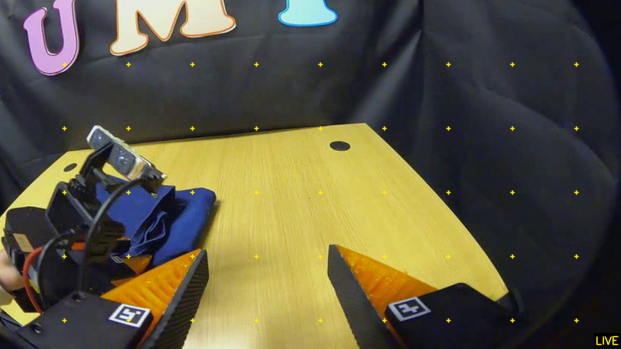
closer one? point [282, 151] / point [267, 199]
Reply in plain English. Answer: Going with point [267, 199].
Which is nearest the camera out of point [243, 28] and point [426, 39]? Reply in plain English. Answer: Point [243, 28].
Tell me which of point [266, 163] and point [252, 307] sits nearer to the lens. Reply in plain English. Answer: Point [252, 307], by the look of it.
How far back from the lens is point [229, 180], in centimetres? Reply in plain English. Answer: Estimated at 50.8 cm.
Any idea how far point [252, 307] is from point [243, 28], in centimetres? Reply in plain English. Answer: Close to 70.3 cm.
